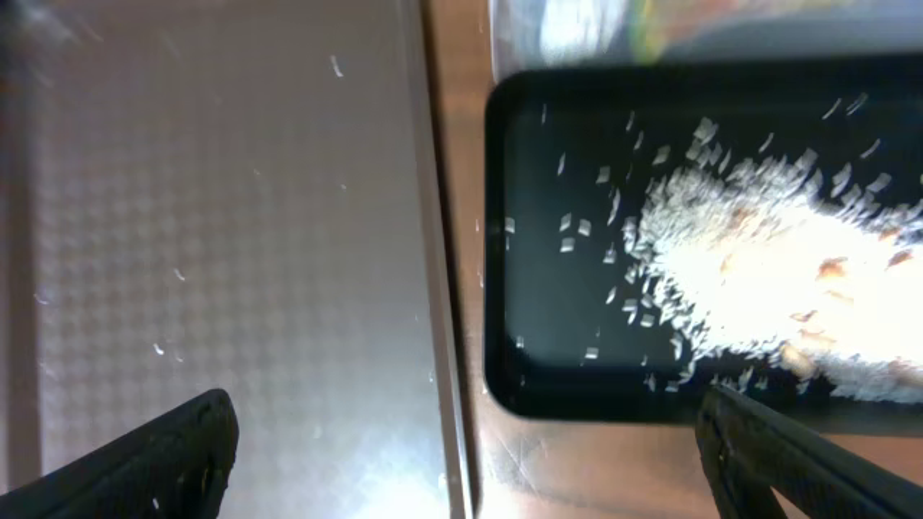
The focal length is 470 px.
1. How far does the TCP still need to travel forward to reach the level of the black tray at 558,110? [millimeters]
~222 mm
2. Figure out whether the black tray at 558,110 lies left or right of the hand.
right
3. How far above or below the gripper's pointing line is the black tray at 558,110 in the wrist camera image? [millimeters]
35 mm up
